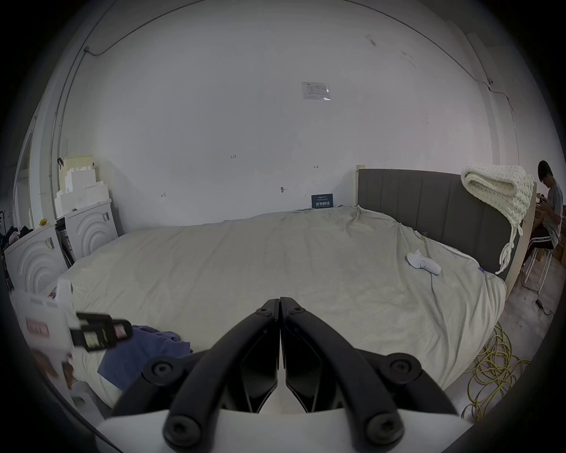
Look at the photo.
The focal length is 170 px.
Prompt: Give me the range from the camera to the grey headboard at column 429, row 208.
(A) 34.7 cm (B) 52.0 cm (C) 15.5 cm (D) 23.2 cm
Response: (B)

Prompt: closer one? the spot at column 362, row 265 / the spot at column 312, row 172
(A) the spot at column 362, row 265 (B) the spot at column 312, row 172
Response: (A)

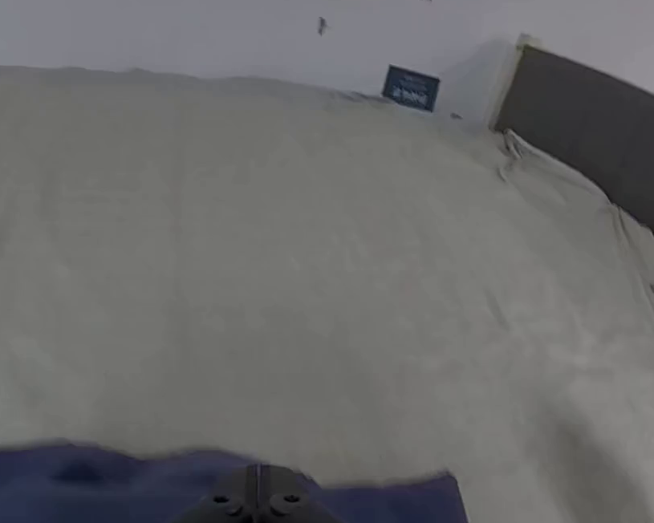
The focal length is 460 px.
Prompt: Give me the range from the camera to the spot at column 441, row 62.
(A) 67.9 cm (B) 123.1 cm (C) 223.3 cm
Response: (B)

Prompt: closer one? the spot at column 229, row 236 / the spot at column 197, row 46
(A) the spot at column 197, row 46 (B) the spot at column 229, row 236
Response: (B)

